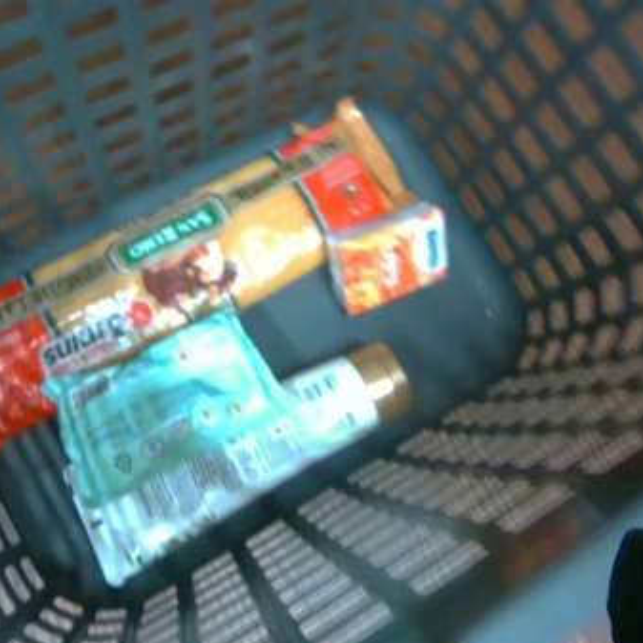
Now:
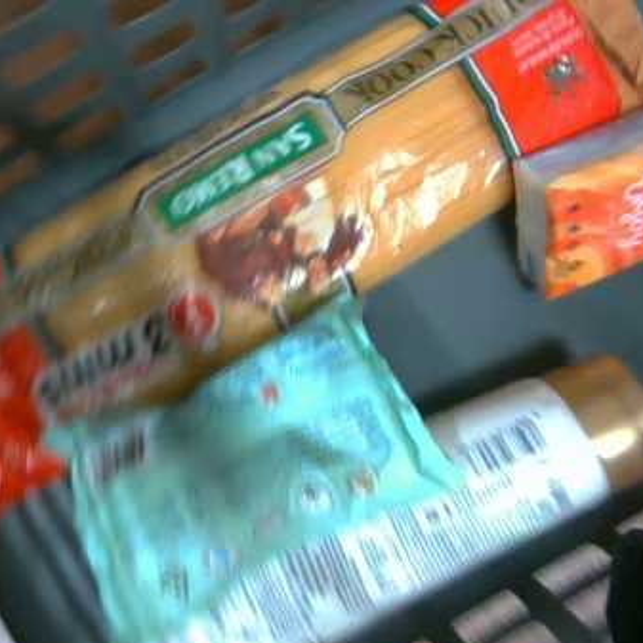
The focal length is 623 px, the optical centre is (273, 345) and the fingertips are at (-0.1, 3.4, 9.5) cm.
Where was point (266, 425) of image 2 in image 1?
[181, 374]
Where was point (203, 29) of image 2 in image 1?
[151, 158]
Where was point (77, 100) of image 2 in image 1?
[77, 193]
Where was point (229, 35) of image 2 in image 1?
[167, 162]
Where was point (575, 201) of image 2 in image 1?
[355, 255]
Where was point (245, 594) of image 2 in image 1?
[165, 484]
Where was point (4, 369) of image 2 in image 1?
[22, 342]
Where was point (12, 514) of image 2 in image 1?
[13, 449]
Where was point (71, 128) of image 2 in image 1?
[70, 209]
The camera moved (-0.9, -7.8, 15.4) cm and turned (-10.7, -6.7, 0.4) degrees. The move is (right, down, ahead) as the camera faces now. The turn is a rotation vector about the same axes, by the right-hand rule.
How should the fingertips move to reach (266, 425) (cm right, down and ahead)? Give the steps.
Same point in image 1: (181, 374)
Lens distortion: small
Corrected for the turn = (181, 374) rotated by (10.7, 6.7, -0.4) degrees = (254, 258)
Shift in y = 258 - 425 = -167 px
Pixels from centre = 258 - 345 = -87 px
Depth = (focal length × move down - pixels from centre × move ahead) / shift = (623 × (-7.8) - (-87) × 15.4) / (-167) = (-4859.4 - (-1339.8)) / (-167) = -3519.6 / (-167) = 21.1 cm
Right of the camera = (x - centre x) × depth / focal length = (266 - 273) × 21.1 / 623 = -0.2 cm
Down from the camera = (y - centre y) × depth / focal length = (425 - 345) × 21.1 / 623 = 2.7 cm
Offset = (right, down, depth) - fingertips = (-0.2, 2.7, 21.1) - (-0.1, 3.4, 9.5) = (-0.1, -0.7, 11.6) cm
Between the fingers? no
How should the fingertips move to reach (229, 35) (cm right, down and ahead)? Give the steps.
Same point in image 1: (167, 162)
Lens distortion: small
Corrected for the turn = (167, 162) rotated by (10.7, 6.7, -0.4) degrees = (234, 31)
Shift in x = 234 - 229 = 5 px, too small to triangulate
Estimated depth ≈ 21.4 cm
Right of the camera = (x - centre x) × depth / focal length = (229 - 273) × 21.4 / 623 = -1.5 cm
Down from the camera = (y - centre y) × depth / focal length = (35 - 345) × 21.4 / 623 = -10.6 cm
Offset = (right, down, depth) - fingertips = (-1.5, -10.6, 21.4) - (-0.1, 3.4, 9.5) = (-1.4, -14.0, 11.9) cm
Between the fingers? no
